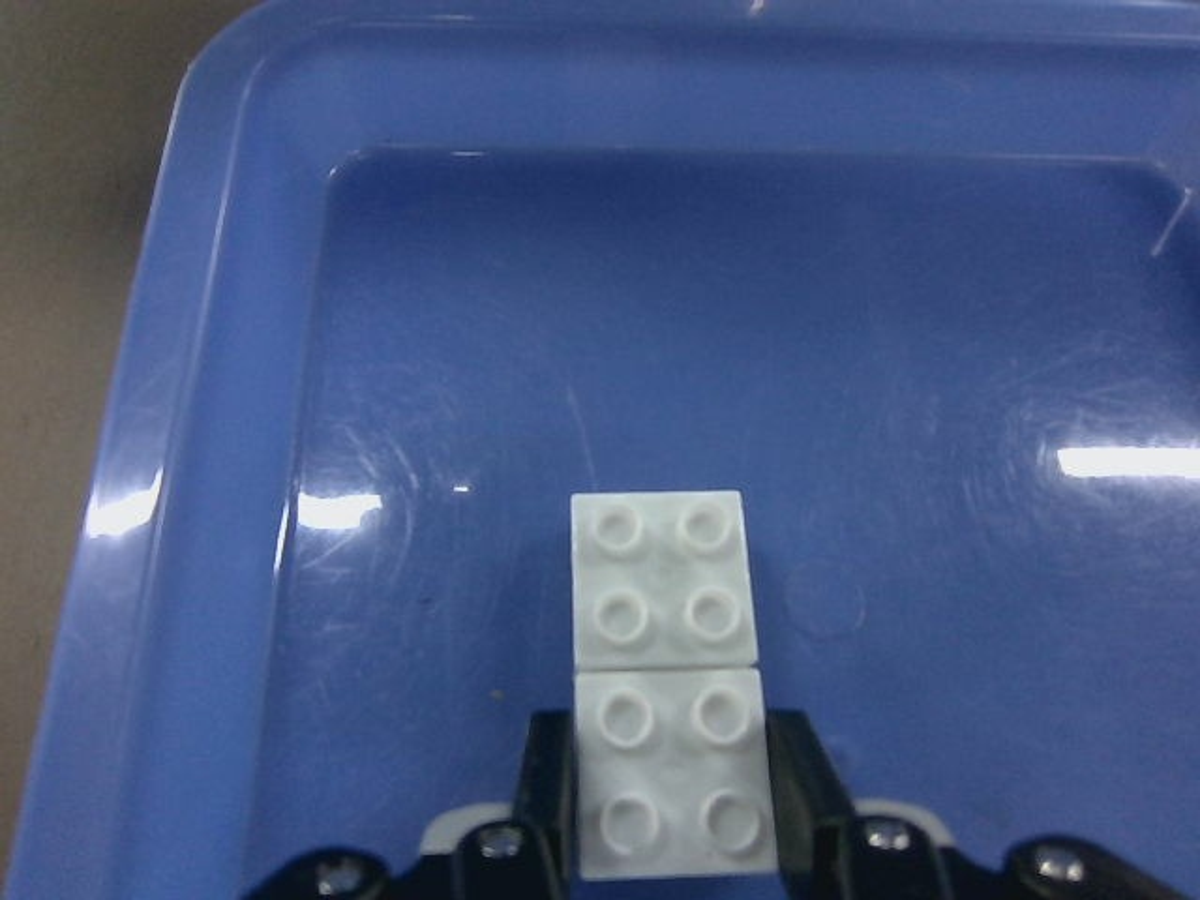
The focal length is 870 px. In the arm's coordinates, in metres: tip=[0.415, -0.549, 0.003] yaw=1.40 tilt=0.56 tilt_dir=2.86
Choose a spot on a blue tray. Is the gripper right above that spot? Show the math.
Blue tray: at (852, 263)
Going straight down, the gripper lands at: (668, 763)
Gap right in the picture ~ 0.050 m
Gap up in the picture ~ 0.114 m
Picture right, in the arm's axes = (cos(yaw), sin(yaw)) = (cos(1.40), sin(1.40)) = (0.170, 0.985)
Picture up, in the arm's axes = (-sin(yaw), cos(yaw)) = (-0.985, 0.170)
Move = gap right * picture right + gap up * picture up = 0.050 * (0.170, 0.985) + 0.114 * (-0.985, 0.170) = (-0.104, 0.069) m
Goal = tip + move = (0.415, -0.549) + (-0.104, 0.069) = (0.311, -0.480) m
Distance to move = sqrt((-0.104)**2 + 0.069**2) = 0.125 m
Lined up (within 0.02 m)? 0.125 >= 0.02, so no
